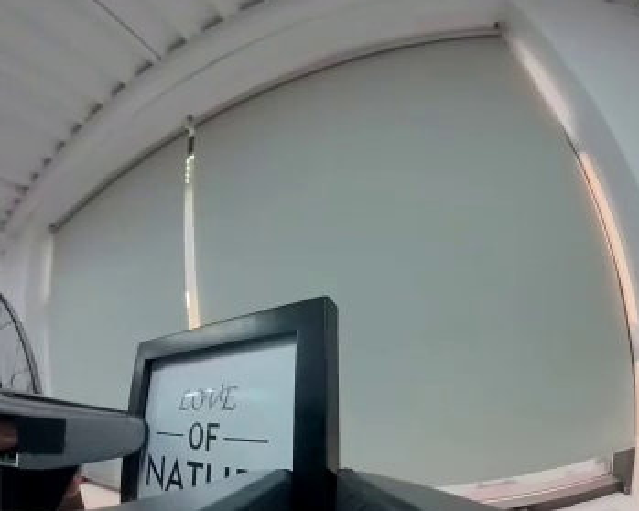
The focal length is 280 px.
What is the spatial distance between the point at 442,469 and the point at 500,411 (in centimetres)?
31.7

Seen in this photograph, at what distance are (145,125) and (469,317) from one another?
2.325m

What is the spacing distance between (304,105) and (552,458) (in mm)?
2056

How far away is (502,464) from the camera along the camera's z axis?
0.738 meters

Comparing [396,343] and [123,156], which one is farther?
[123,156]

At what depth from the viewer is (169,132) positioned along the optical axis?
1.889 metres

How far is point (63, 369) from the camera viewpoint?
1.674 meters

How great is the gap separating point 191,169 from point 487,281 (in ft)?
5.714

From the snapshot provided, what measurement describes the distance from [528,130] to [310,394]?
160.5 cm

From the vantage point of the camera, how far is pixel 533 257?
979mm

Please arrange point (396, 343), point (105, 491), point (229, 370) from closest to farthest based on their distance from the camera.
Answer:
point (229, 370) → point (396, 343) → point (105, 491)

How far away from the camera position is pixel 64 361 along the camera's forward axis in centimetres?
168.8

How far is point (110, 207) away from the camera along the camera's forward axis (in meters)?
1.945

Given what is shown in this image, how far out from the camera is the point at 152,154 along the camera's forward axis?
6.306 ft

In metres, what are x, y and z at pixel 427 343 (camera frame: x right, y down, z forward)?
(0.418, 0.321, 0.986)

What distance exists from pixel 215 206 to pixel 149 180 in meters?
0.753

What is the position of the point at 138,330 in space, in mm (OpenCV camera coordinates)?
(-1115, 412, 1470)

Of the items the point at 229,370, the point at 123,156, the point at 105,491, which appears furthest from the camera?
the point at 123,156

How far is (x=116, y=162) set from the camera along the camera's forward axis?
1.978 m

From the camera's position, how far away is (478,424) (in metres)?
0.823

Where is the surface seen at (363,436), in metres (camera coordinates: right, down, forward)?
(0.180, 0.696, 0.921)

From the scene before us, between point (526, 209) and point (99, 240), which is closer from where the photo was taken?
point (526, 209)

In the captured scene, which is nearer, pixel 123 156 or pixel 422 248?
pixel 422 248
